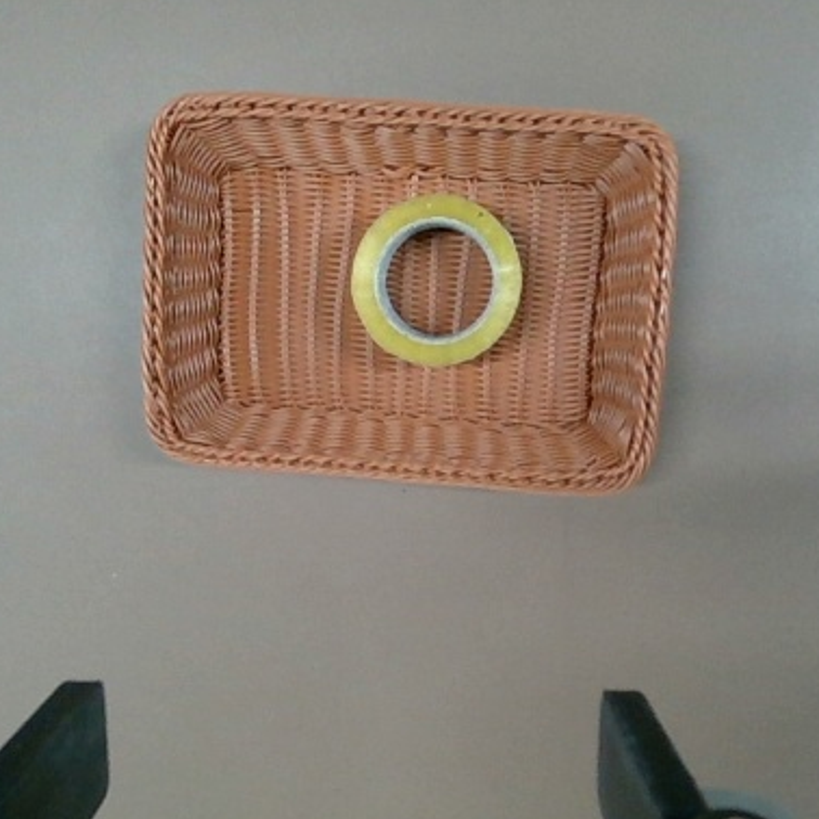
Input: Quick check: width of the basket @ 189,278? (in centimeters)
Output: I'd say 24.2 centimeters.
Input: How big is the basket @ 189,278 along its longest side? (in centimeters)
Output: It's 34.5 centimeters long.
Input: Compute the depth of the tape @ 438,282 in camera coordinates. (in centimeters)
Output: About 60.8 centimeters from the camera.
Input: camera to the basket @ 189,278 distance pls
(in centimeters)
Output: It's about 59.4 centimeters away.
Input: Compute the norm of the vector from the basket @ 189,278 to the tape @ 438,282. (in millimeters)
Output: Straight line: 177 millimeters.
